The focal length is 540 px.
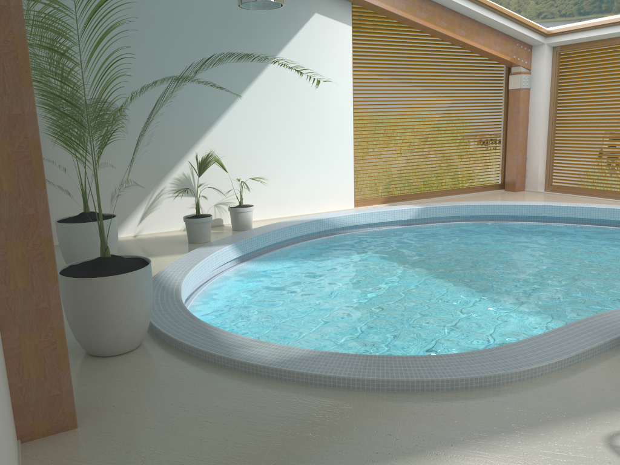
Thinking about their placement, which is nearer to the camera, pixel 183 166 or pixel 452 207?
pixel 183 166

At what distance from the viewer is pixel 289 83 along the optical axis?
29.7ft

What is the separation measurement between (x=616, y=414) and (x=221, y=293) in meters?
4.22

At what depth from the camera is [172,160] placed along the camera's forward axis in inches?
328

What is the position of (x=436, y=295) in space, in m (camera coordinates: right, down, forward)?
(1.39, 0.69, 5.91)

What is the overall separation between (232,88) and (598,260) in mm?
5907

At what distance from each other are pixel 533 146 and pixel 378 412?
9939mm

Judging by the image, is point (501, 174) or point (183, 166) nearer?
point (183, 166)

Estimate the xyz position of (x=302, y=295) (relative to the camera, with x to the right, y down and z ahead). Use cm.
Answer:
(-9, 71, 605)

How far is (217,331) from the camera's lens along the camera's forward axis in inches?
164

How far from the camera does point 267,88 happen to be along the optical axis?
350 inches

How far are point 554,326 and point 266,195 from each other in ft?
17.8

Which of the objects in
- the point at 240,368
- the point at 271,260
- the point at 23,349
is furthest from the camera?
the point at 271,260

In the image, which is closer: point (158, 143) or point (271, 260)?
point (271, 260)

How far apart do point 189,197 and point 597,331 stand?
20.5ft

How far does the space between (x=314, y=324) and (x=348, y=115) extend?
5498mm

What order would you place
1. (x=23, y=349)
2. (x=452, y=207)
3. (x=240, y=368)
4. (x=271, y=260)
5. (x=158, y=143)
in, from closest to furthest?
(x=23, y=349)
(x=240, y=368)
(x=271, y=260)
(x=158, y=143)
(x=452, y=207)

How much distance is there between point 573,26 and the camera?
10.3 meters

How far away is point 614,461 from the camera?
261cm

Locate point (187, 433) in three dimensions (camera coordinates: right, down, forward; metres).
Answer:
(-0.67, 1.10, 2.95)

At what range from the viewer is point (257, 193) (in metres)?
9.11

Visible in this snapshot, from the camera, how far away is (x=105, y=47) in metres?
7.60

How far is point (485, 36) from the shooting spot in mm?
10574
